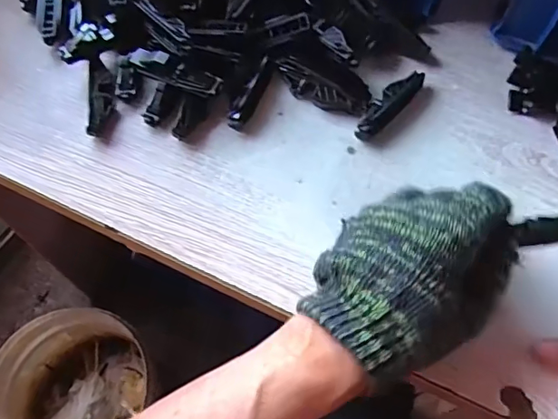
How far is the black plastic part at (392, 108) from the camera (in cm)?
41.2
